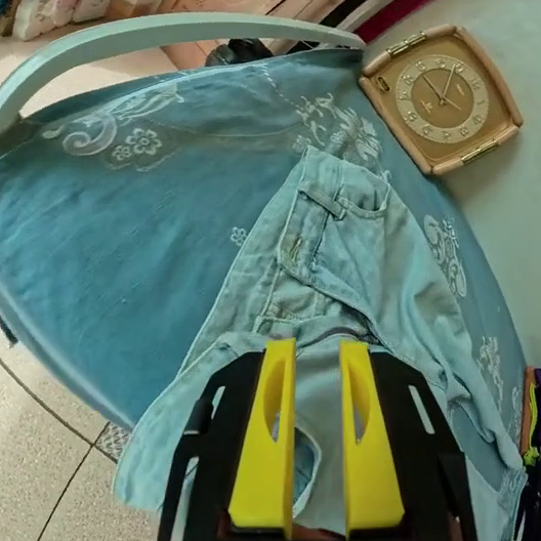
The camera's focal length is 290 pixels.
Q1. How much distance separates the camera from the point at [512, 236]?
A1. Around 97.4cm.

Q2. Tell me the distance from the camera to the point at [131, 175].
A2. Around 34.3cm.

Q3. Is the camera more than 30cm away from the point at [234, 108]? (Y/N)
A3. Y.

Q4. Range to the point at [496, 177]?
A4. Around 90.8cm.

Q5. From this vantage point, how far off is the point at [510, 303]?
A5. Around 111.3cm.

